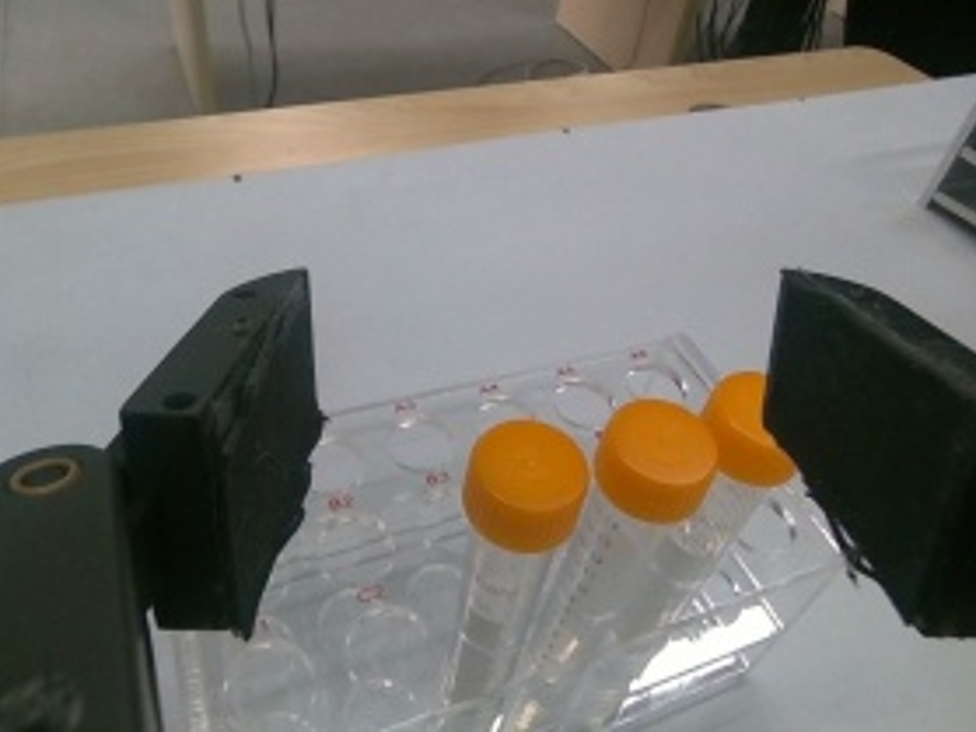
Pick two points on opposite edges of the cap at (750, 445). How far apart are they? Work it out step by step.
Actual size: about 2.2 cm
Opposite edges: (726, 376), (764, 485)
Size in the image = sqrt((764 - 726)^2 + (485 - 376)^2) = 115 px
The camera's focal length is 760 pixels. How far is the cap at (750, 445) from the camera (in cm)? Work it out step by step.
Depth = focal length * actual size / size in the image = 760 * 2.2 / 115 = 14.5 cm
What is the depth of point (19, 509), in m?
0.064
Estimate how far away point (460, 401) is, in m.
0.206
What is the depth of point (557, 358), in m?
0.323
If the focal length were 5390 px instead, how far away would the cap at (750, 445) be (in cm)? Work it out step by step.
Depth = focal length * actual size / size in the image = 5390 * 2.2 / 115 = 103.1 cm
